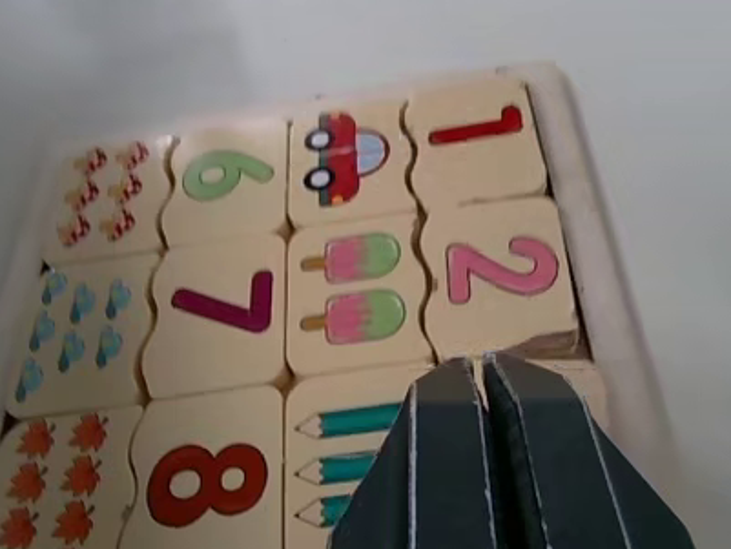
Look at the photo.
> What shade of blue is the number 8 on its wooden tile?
The number 8 is not blue; it is red.
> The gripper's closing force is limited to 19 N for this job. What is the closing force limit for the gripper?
19 N
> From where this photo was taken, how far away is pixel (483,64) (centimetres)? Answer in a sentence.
It's roughly 18.2 centimeters from the lens.
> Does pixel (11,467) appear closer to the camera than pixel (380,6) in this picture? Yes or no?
yes
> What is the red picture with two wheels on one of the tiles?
It is a picture of a red car.
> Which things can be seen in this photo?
A dark gripper and a tray of wooden puzzle tiles showing numbers and pictures, on a pale surface, are in view.
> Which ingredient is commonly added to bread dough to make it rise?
Yeast
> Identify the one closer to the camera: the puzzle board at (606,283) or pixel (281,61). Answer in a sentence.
It's the puzzle board at (606,283).
